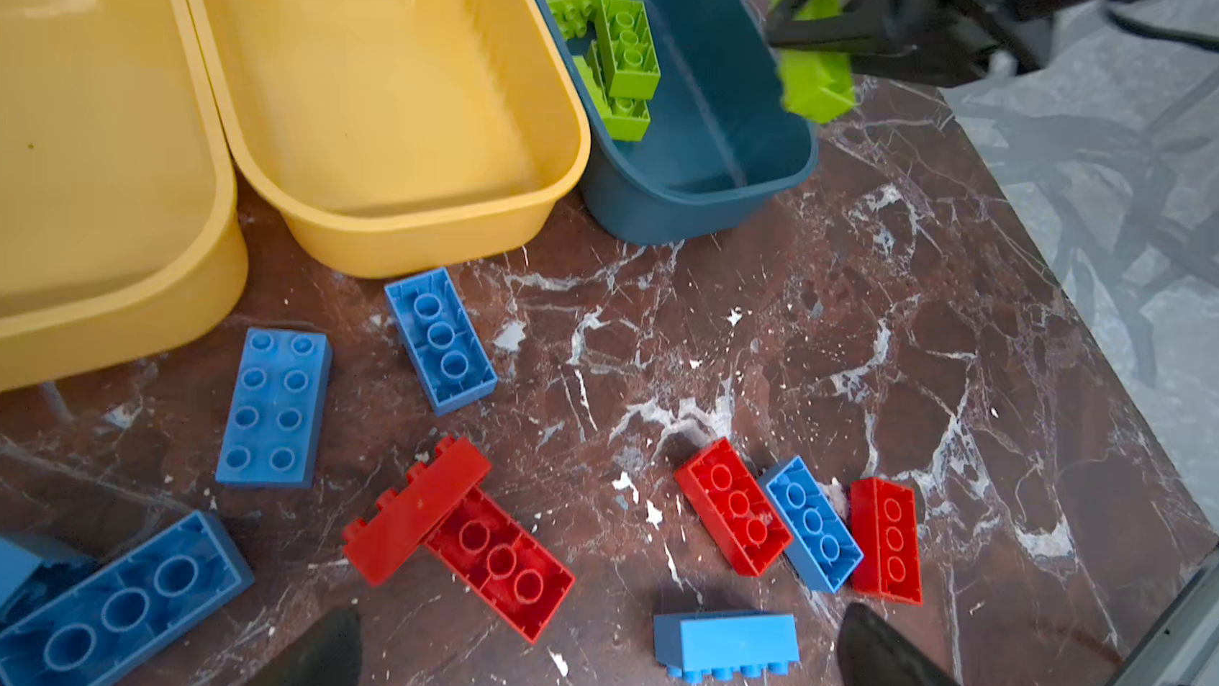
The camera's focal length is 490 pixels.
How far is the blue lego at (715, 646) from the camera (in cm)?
24.2
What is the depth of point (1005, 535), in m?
0.352
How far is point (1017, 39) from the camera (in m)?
0.194
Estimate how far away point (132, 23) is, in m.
0.260
